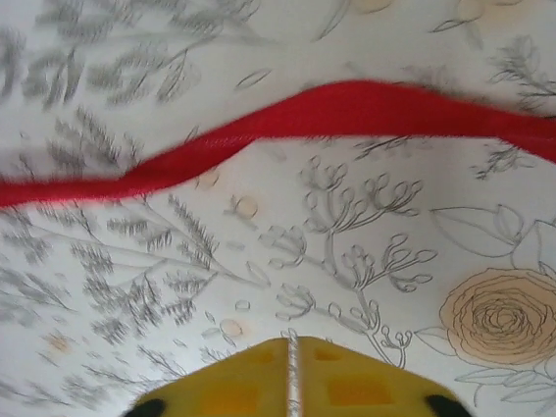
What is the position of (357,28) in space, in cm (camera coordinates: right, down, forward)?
(2.0, -4.5, 9.4)

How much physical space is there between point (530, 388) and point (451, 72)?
0.109 meters

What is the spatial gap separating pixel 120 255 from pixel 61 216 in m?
0.027

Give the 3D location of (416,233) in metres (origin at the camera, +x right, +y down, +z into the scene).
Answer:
(0.041, 0.007, 0.113)

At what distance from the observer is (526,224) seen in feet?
0.339

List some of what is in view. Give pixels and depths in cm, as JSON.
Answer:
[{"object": "ribbon", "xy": [316, 117], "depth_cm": 10.6}]

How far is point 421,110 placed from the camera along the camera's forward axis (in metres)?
0.098

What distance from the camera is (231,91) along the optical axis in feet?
0.361

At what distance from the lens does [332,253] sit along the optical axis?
0.407 ft

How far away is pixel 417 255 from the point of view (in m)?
0.117

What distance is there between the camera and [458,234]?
0.110 m

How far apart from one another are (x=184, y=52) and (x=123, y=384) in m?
0.160

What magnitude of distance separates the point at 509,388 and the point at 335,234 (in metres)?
0.082

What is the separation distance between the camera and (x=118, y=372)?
18.4 centimetres

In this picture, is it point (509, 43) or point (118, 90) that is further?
point (118, 90)

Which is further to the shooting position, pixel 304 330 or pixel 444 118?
pixel 304 330

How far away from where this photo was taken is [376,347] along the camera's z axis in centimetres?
13.6
